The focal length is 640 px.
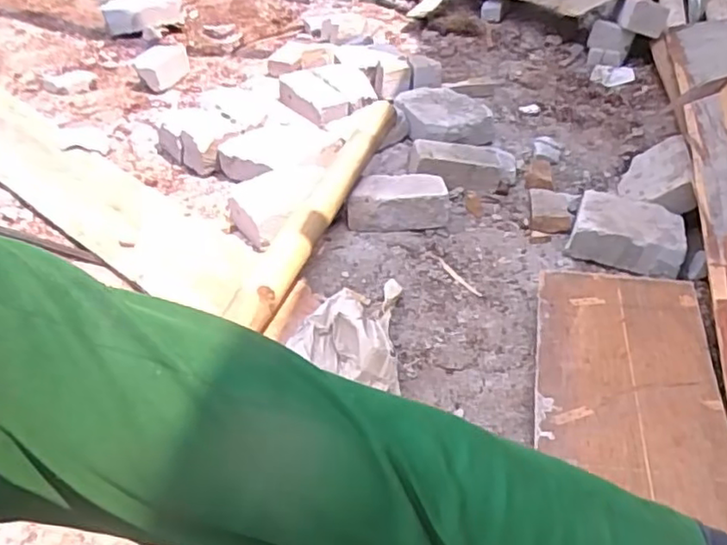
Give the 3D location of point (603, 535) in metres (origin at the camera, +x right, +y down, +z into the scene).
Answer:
(0.111, 0.122, 0.287)

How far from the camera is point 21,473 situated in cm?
24.1

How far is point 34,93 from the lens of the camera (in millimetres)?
1687

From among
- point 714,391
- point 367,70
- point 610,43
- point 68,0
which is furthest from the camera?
point 68,0

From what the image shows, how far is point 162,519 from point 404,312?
0.844 metres

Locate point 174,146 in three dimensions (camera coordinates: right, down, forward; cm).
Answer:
(-40.7, -27.5, 144.1)

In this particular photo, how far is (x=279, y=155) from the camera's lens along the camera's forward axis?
52.31 inches

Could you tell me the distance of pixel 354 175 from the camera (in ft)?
4.209

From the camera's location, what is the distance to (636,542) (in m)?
0.290

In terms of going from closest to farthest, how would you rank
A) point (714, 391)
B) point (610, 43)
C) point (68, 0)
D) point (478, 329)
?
point (714, 391)
point (478, 329)
point (610, 43)
point (68, 0)

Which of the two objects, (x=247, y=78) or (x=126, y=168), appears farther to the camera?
(x=247, y=78)

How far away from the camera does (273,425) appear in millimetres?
266

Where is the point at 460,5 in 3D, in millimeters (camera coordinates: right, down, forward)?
(372, -1022, 2430)

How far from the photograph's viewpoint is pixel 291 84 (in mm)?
1642

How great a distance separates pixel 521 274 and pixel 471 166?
320 millimetres

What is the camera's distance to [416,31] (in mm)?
2131

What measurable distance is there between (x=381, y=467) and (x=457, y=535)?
0.051 m

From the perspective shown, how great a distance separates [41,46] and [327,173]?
1.162 metres

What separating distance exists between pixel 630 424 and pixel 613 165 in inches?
35.48

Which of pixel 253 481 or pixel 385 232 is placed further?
pixel 385 232

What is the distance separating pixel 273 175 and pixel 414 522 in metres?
1.102

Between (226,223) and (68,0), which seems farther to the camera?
(68,0)

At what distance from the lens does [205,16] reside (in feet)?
7.468
